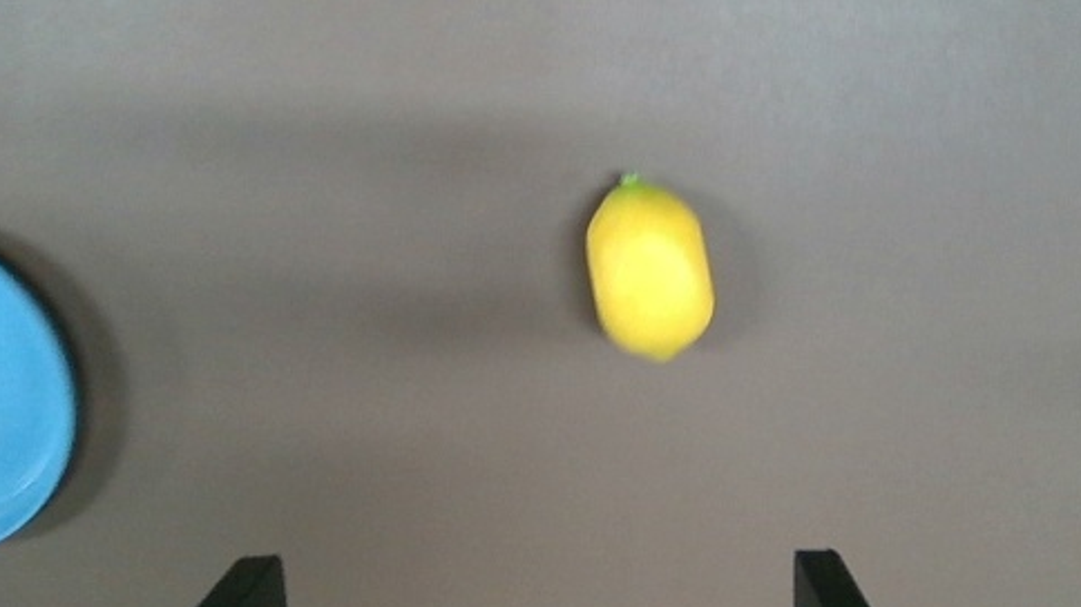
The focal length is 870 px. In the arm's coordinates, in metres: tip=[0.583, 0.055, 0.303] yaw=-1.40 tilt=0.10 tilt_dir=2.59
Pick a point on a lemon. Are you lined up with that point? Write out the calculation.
Lemon: pixel (651, 280)
Where the gripper would land: (606, 276)
Error right in the image ~ 0.021 m
Error up in the image ~ -0.001 m
Image right, in the arm's axes = (cos(yaw), sin(yaw)) = (cos(-1.40), sin(-1.40)) = (0.170, -0.985)
Image up, in the arm's axes = (-sin(yaw), cos(yaw)) = (0.985, 0.170)
Move = error right * image right + error up * image up = 0.021 * (0.170, -0.985) + (-0.001) * (0.985, 0.170) = (0.003, -0.021) m
Goal = tip + move = (0.583, 0.055) + (0.003, -0.021) = (0.586, 0.034) m
Length of the move = sqrt(0.003**2 + (-0.021)**2) = 0.021 m
Lined up (within 0.02 m)? 0.021 >= 0.02, so no
